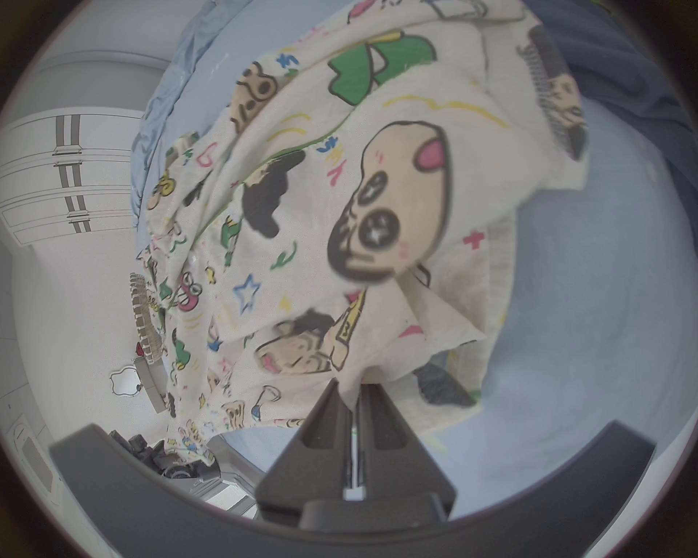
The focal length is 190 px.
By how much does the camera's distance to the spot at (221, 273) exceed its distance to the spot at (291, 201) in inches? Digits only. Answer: 2.2
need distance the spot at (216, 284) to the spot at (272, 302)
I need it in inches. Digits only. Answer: 3.7
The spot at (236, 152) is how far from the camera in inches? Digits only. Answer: 3.9
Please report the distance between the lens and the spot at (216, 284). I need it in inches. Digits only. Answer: 6.0
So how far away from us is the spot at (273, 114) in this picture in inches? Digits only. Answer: 3.2
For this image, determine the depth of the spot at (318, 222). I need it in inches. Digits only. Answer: 3.2
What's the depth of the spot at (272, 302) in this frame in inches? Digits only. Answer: 4.0
